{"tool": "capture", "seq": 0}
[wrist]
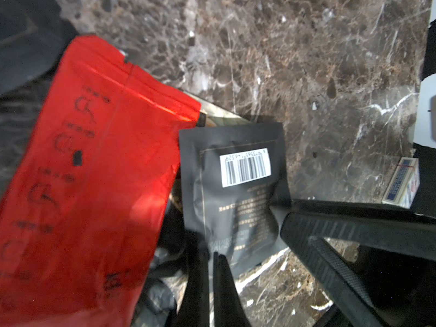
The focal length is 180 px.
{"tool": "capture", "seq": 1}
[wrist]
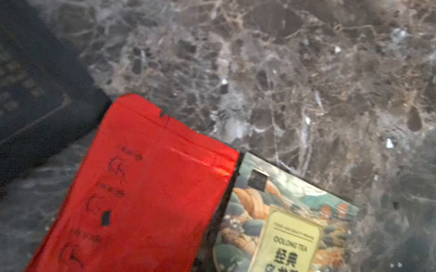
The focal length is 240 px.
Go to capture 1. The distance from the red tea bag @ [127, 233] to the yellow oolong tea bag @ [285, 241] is 72 millimetres.
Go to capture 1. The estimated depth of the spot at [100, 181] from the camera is 88 millimetres.
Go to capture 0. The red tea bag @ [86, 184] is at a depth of 66 millimetres.
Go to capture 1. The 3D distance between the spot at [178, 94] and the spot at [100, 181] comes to 44 millimetres.
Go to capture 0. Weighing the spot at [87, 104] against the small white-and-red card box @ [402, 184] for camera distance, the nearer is the spot at [87, 104].
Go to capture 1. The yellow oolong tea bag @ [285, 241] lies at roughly 113 millimetres from the camera.
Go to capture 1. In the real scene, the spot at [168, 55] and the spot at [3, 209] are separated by 77 millimetres, point to point.
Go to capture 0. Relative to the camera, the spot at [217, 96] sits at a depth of 104 millimetres.
